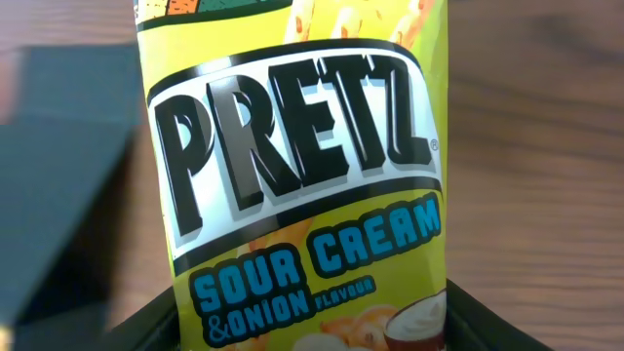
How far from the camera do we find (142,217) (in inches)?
11.45

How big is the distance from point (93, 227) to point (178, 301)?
30.3 cm

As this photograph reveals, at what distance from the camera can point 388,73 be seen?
0.065 meters

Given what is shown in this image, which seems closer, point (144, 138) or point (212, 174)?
point (212, 174)

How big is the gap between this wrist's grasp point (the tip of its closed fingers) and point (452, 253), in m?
0.137

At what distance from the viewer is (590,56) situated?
17.6 centimetres

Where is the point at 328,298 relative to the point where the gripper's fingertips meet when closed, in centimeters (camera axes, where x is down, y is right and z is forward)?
(-1.2, 0.4, -3.6)

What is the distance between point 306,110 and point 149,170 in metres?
0.272

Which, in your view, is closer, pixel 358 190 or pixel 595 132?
pixel 358 190

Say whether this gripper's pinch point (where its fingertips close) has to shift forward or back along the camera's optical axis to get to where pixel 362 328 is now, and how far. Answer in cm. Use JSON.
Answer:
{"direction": "back", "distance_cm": 3.6}

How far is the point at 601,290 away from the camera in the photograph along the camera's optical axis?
170 millimetres

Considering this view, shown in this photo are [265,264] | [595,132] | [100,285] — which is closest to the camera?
[265,264]

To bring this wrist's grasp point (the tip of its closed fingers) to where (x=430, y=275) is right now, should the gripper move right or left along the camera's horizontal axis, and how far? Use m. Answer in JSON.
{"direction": "right", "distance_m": 0.024}

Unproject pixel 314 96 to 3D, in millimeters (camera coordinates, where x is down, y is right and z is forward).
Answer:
(-15, 1, 62)

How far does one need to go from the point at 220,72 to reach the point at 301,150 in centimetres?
2.3

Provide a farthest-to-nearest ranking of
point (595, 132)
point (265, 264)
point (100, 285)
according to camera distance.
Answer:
point (100, 285), point (595, 132), point (265, 264)

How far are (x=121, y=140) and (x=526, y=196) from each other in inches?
13.20

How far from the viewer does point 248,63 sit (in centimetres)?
6.3

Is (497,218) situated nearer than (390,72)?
No

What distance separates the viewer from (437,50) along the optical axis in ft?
0.231

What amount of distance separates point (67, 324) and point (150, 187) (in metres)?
0.127

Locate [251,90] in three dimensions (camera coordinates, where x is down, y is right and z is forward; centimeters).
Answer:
(-1.6, -1.1, 6.2)

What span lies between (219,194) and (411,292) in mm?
41

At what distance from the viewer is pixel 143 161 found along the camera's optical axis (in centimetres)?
29.3

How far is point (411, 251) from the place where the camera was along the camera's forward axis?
0.200 ft

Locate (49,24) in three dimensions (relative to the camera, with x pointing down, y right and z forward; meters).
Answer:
(-0.169, -0.294, 0.354)

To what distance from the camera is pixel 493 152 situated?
191 millimetres
